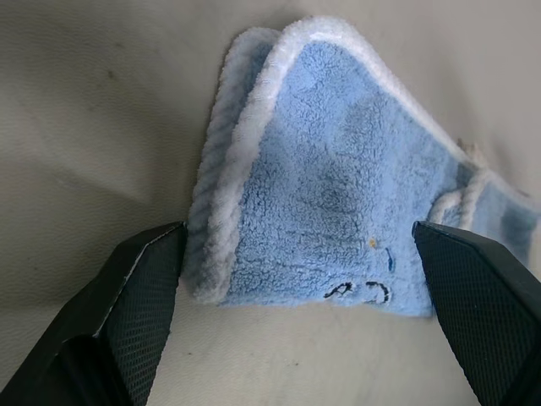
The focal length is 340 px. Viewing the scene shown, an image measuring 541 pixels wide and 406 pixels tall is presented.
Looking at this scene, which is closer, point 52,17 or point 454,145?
point 52,17

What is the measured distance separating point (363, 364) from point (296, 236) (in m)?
0.09

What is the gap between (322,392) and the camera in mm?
139

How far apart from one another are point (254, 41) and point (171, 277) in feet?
0.24

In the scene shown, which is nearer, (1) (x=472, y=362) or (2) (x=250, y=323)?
(1) (x=472, y=362)

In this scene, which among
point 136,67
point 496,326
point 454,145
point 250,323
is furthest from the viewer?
point 454,145

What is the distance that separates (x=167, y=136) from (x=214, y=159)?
1.4 cm

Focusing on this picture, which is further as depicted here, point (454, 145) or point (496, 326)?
point (454, 145)

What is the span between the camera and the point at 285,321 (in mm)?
123

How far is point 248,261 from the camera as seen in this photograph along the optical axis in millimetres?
96

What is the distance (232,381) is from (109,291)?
2.63 inches

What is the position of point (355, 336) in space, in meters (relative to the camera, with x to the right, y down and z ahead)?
(0.038, 0.059, 0.151)

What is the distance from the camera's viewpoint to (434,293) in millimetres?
91

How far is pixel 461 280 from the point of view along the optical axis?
7.7 cm

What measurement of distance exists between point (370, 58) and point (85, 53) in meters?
0.10

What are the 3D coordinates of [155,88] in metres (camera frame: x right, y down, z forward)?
(-0.032, -0.033, 0.091)

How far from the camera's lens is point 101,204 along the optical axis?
8.4 cm

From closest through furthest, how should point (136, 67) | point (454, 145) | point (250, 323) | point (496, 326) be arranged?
1. point (496, 326)
2. point (136, 67)
3. point (250, 323)
4. point (454, 145)

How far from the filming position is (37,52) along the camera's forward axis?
0.246 feet

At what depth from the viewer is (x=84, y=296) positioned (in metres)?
0.06

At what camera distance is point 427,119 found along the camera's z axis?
0.526ft

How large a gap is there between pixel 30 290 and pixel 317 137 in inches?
3.59

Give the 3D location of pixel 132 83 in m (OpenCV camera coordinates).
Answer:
(-0.037, -0.033, 0.088)
